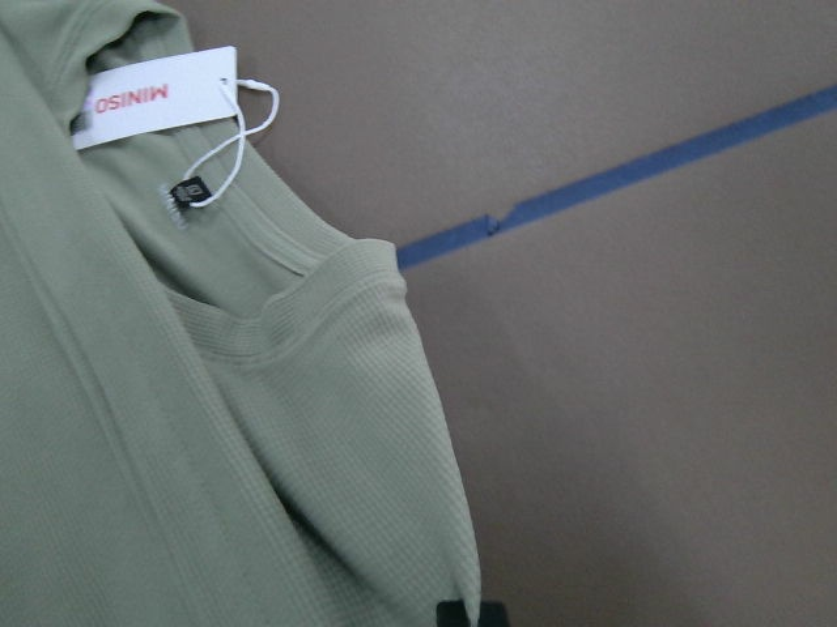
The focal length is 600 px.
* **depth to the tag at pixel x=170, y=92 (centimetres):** 29.1
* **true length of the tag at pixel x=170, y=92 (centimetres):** 7.8
